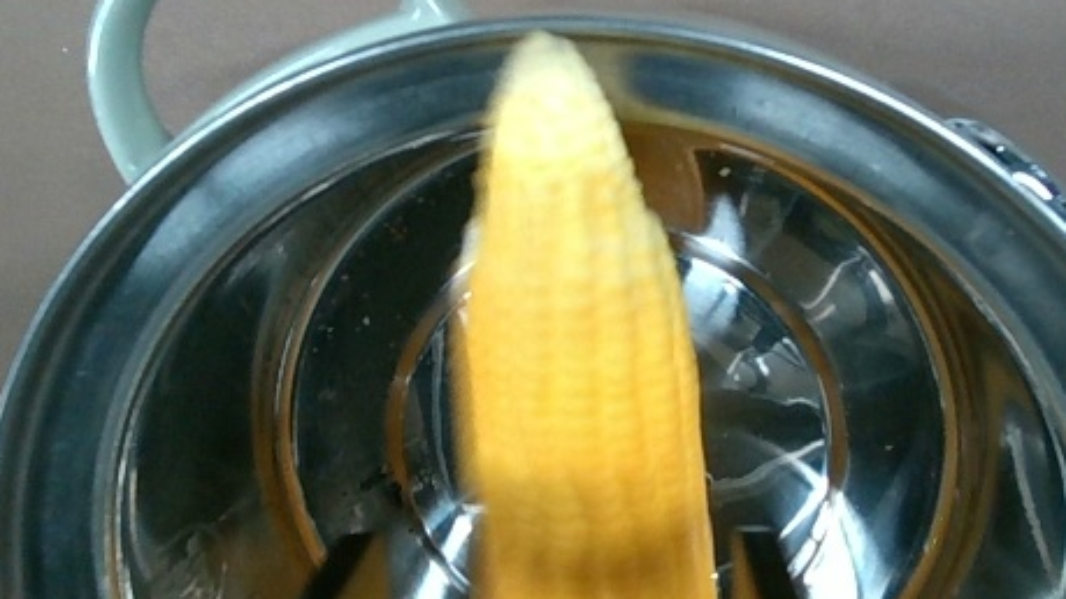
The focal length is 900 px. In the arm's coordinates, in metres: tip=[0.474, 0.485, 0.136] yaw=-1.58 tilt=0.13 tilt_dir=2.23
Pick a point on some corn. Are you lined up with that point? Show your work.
Corn: at (584, 439)
Where the gripper would land: (569, 535)
Gap right in the image ≈ 0.003 m
Gap up in the image ≈ 0.020 m
Image right, in the arm's axes = (cos(yaw), sin(yaw)) = (cos(-1.58), sin(-1.58)) = (-0.009, -1.000)
Image up, in the arm's axes = (-sin(yaw), cos(yaw)) = (1.000, -0.009)
Move = gap right × image right + gap up × image up = 0.003 × (-0.009, -1.000) + 0.020 × (1.000, -0.009) = (0.020, -0.003) m
Target = tip + move = (0.474, 0.485) + (0.020, -0.003) = (0.494, 0.482) m
Distance to move = √(0.020² + (-0.003)²) = 0.02022 m
Lined up (within 0.02 m)? 0.02022 ≥ 0.02, so no
